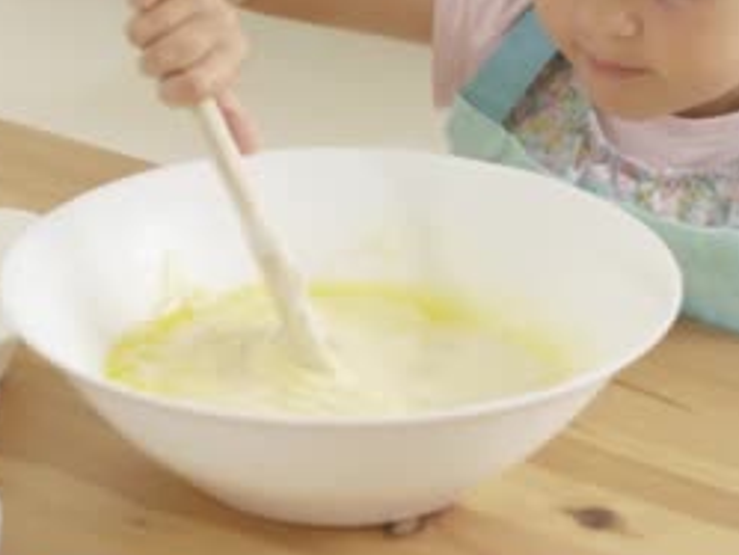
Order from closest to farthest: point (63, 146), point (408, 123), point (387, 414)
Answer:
point (387, 414) → point (63, 146) → point (408, 123)

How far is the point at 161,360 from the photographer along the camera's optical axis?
1.26 m

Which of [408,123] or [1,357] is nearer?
[1,357]

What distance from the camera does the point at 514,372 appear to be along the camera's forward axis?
4.11 feet

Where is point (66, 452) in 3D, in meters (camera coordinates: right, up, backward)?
(-0.14, -0.08, -1.21)

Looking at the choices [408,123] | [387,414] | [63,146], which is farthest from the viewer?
[408,123]

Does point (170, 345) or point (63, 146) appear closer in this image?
point (170, 345)

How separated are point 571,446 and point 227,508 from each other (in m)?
0.17

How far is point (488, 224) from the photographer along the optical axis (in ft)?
4.33

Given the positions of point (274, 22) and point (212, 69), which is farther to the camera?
point (274, 22)

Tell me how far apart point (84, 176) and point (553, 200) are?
1.02 ft

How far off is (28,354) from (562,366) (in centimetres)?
26

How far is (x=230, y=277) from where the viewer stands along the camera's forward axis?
1.32 metres

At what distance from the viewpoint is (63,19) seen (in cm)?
351

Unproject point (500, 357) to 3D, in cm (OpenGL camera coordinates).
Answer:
(6, -4, -127)

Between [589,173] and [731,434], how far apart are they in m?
0.35

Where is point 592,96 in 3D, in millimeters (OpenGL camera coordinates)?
(126, 102, -1491)

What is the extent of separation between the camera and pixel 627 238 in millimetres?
1257

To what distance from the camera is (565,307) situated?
4.20ft

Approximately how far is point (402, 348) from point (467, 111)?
1.09 ft

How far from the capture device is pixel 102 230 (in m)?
1.27

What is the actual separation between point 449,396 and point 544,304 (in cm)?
9

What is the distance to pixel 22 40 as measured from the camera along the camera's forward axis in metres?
3.44
